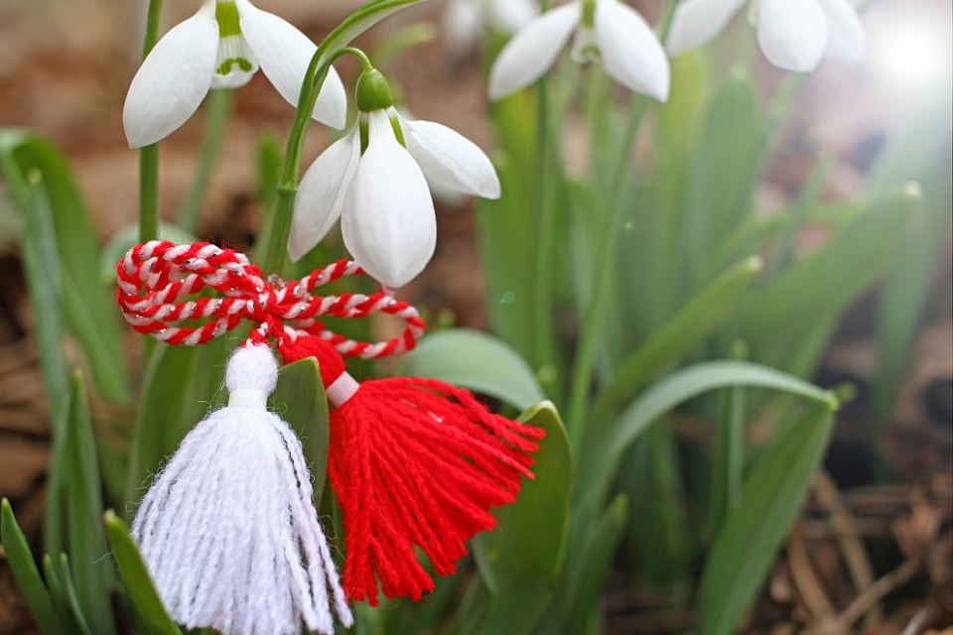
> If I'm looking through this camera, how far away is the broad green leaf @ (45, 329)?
0.238 m
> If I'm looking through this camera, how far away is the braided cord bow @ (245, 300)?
0.176 m
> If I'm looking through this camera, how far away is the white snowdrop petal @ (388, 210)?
0.166 m
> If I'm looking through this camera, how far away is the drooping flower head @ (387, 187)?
0.166 m
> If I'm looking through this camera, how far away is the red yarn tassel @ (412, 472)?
0.175 m
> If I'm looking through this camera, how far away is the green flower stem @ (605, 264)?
0.238 m
